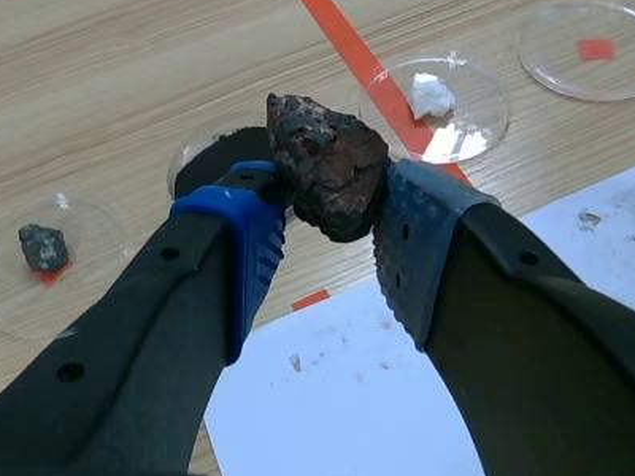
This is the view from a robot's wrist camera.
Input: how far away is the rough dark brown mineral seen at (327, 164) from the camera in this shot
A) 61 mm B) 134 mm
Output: B) 134 mm
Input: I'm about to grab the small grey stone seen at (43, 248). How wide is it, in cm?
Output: 2.3 cm
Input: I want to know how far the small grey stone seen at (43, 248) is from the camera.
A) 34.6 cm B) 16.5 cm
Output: A) 34.6 cm
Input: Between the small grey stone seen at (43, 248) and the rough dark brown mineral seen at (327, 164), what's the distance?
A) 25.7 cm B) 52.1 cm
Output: A) 25.7 cm
